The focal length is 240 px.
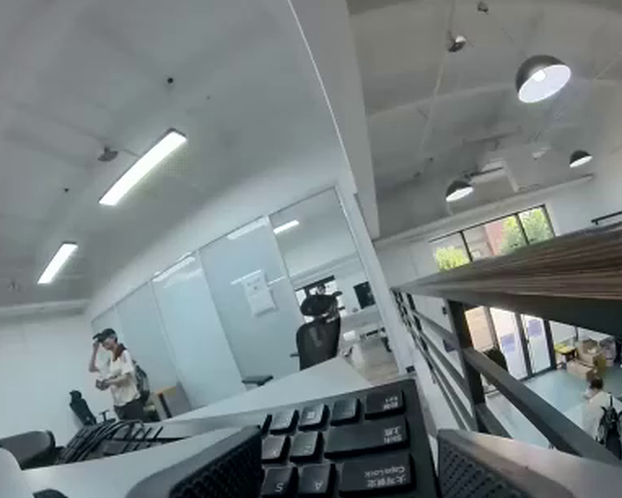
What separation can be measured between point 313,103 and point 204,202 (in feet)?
5.624

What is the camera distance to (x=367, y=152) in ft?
6.445

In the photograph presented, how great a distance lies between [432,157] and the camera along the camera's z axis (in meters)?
4.067

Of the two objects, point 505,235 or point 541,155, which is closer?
point 541,155

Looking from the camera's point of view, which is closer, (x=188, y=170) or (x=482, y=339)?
(x=188, y=170)

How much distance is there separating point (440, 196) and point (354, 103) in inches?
158.07

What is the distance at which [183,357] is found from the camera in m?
2.838

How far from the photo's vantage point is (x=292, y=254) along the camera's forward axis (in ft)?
9.617

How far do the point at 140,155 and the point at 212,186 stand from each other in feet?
3.714

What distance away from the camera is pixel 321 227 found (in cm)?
286.3

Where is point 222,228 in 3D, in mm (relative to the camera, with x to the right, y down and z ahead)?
(-1044, -261, 2947)

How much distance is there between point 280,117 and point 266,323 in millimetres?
2353

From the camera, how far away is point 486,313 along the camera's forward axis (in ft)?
13.053

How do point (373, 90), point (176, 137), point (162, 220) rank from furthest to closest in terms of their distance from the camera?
point (162, 220)
point (373, 90)
point (176, 137)

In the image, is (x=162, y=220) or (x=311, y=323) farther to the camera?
(x=162, y=220)

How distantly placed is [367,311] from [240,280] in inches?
92.02

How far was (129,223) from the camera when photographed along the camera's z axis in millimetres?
3356

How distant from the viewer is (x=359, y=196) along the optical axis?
8.859 feet

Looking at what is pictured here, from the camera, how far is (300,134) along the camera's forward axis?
285.8cm

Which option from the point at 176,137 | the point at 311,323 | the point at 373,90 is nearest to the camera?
the point at 311,323

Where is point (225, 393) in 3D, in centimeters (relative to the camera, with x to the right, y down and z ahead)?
(-110.5, 169.3, 262.8)

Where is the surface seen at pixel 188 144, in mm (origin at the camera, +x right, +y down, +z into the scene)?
(-1406, -1242, 2778)

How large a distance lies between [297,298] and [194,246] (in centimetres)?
146.4
